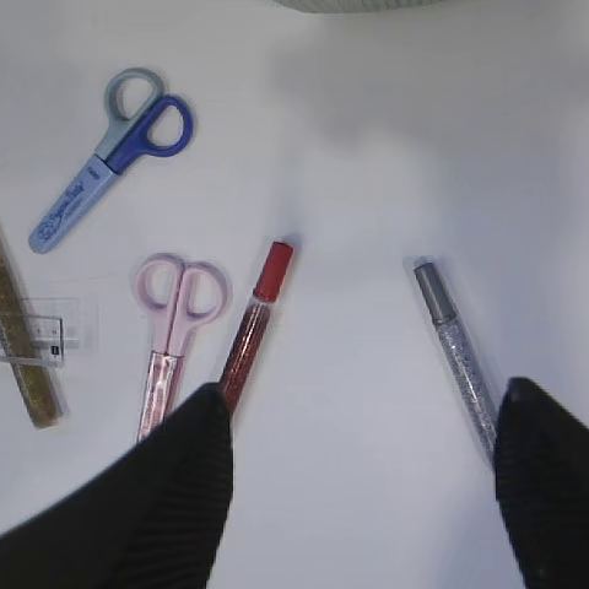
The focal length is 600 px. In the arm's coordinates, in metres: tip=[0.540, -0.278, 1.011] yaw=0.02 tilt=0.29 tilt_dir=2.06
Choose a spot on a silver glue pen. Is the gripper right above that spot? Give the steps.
Silver glue pen: at (459, 355)
Spot straight below the gripper: (404, 251)
Gap right in the picture: about 0.031 m
Gap up in the picture: about -0.055 m
Picture right, in the arm's axes = (cos(yaw), sin(yaw)) = (cos(0.02), sin(0.02)) = (1.000, 0.020)
Picture up, in the arm's axes = (-sin(yaw), cos(yaw)) = (-0.020, 1.000)
Move = gap right * picture right + gap up * picture up = 0.031 * (1.000, 0.020) + (-0.055) * (-0.020, 1.000) = (0.032, -0.054) m
Target = tip + move = (0.540, -0.278) + (0.032, -0.054) = (0.572, -0.332) m
Length of the move = sqrt(0.032^2 + (-0.054)^2) = 0.063 m
Lined up (within 0.02 m)? 0.063 >= 0.02, so no
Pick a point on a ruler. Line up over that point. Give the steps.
Ruler: at (46, 328)
Spot straight below the gripper: (404, 251)
Gap right in the picture: about -0.213 m
Gap up in the picture: about -0.049 m
Picture right, in the arm's axes = (cos(yaw), sin(yaw)) = (cos(0.02), sin(0.02)) = (1.000, 0.020)
Picture up, in the arm's axes = (-sin(yaw), cos(yaw)) = (-0.020, 1.000)
Move = gap right * picture right + gap up * picture up = -0.213 * (1.000, 0.020) + (-0.049) * (-0.020, 1.000) = (-0.212, -0.053) m
Target = tip + move = (0.540, -0.278) + (-0.212, -0.053) = (0.328, -0.331) m
Length of the move = sqrt((-0.212)^2 + (-0.053)^2) = 0.219 m
Lined up to begin with (within 0.02 m)? 0.219 >= 0.02, so no
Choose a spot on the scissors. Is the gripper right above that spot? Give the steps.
Scissors: at (127, 141)
Spot straight below the gripper: (404, 251)
Gap right in the picture: about -0.155 m
Gap up in the picture: about 0.060 m
Picture right, in the arm's axes = (cos(yaw), sin(yaw)) = (cos(0.02), sin(0.02)) = (1.000, 0.020)
Picture up, in the arm's axes = (-sin(yaw), cos(yaw)) = (-0.020, 1.000)
Move = gap right * picture right + gap up * picture up = -0.155 * (1.000, 0.020) + 0.060 * (-0.020, 1.000) = (-0.156, 0.057) m
Target = tip + move = (0.540, -0.278) + (-0.156, 0.057) = (0.384, -0.221) m
Length of the move = sqrt((-0.156)^2 + 0.057^2) = 0.166 m
Lined up (within 0.02 m)? 0.166 >= 0.02, so no
